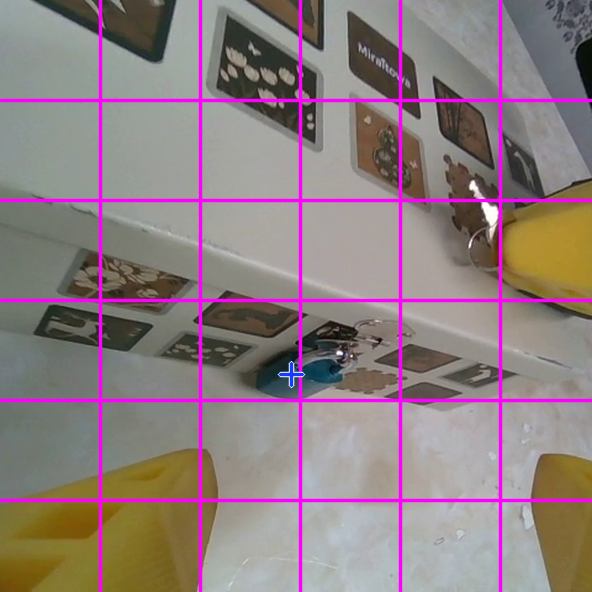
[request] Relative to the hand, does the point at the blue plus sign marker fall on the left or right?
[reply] left
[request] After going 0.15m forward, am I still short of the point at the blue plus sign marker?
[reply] nope
